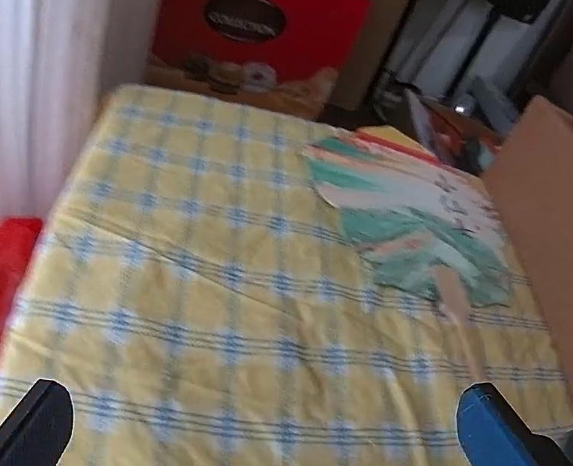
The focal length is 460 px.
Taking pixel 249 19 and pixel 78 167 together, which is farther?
pixel 249 19

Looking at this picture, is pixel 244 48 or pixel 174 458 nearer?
pixel 174 458

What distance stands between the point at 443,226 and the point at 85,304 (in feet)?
0.908

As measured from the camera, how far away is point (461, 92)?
3.937ft

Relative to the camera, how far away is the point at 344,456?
0.684 feet

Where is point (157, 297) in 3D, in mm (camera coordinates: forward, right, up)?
(238, -68, -34)

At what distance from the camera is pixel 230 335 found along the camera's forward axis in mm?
238

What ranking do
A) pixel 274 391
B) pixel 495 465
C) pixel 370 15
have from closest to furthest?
1. pixel 495 465
2. pixel 274 391
3. pixel 370 15

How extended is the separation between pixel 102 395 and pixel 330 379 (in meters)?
0.118

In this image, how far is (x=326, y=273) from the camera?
0.290m

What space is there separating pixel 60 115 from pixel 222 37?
34.3cm

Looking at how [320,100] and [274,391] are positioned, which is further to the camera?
[320,100]

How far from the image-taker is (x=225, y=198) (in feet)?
1.007

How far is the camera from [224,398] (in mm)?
213

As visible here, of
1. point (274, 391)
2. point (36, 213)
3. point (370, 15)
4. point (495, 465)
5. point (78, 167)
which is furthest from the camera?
point (370, 15)

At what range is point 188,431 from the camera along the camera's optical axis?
195 mm

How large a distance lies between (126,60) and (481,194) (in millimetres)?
401

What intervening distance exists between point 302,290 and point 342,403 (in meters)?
0.073

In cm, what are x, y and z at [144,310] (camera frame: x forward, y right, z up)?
(23.0, -7.4, -4.0)

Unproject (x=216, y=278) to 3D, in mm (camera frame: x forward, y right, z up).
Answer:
(260, -40, -26)

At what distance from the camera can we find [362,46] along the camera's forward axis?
2.415ft

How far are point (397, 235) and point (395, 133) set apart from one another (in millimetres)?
145

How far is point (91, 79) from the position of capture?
348 millimetres
